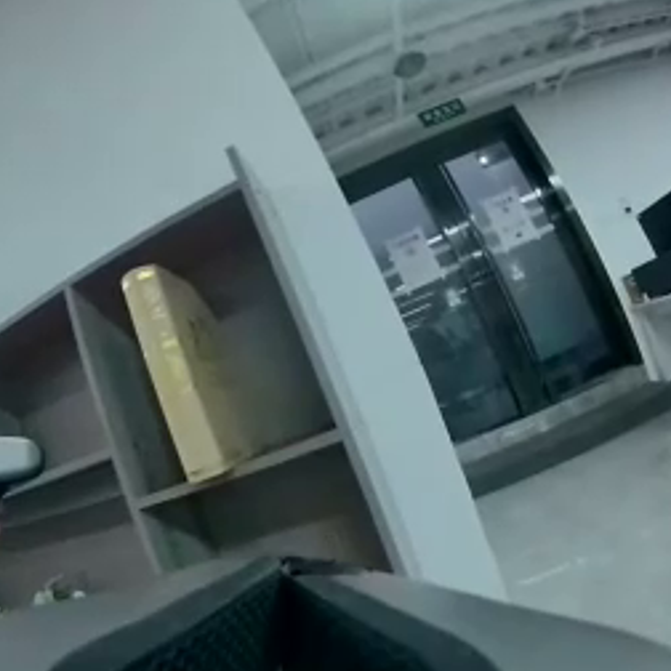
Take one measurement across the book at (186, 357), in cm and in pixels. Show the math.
Actual span: about 22.0 cm
Endpoints: (156, 267), (223, 469)
Apparent span = sqrt((223 - 156)^2 + (469 - 267)^2) = 213 px
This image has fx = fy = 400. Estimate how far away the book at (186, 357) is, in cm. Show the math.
Distance = focal length * actual span / apparent span = 400 * 22.0 / 213 = 41.3 cm
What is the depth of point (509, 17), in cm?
198.8
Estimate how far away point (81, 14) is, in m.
0.695
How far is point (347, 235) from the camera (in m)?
0.522
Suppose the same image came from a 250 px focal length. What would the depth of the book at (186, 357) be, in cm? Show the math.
Distance = focal length * actual span / apparent span = 250 * 22.0 / 213 = 25.8 cm
